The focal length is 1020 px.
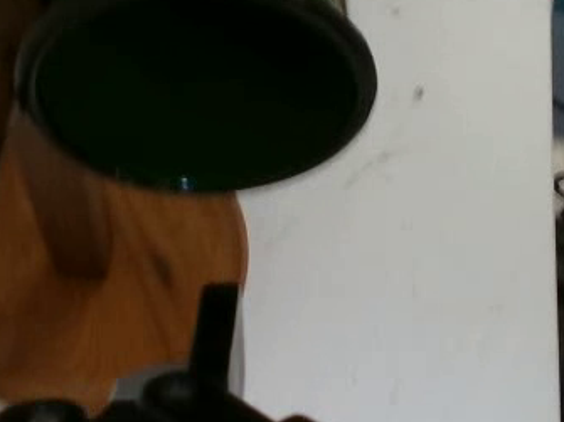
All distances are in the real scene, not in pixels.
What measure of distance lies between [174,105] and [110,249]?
182 millimetres

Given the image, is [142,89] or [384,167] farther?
[384,167]

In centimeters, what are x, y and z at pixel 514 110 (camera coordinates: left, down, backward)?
(-11.9, -5.2, -51.9)

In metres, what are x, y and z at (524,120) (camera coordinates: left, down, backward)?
(-0.123, -0.046, -0.517)

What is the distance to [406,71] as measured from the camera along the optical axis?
20.68 inches

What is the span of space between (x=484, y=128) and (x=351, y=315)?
0.397ft

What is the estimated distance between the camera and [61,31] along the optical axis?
0.239 m

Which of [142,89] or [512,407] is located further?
[512,407]

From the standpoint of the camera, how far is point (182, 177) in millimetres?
288

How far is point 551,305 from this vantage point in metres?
0.479

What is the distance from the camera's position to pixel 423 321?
1.555ft

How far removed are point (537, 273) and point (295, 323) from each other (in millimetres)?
117

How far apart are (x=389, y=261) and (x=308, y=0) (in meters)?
0.269

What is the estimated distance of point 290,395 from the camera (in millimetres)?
458

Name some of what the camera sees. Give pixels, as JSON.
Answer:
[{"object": "green mug", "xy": [196, 0]}]

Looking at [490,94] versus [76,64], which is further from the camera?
[490,94]

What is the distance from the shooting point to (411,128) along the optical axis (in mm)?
512

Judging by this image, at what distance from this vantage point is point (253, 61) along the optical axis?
28.5 cm
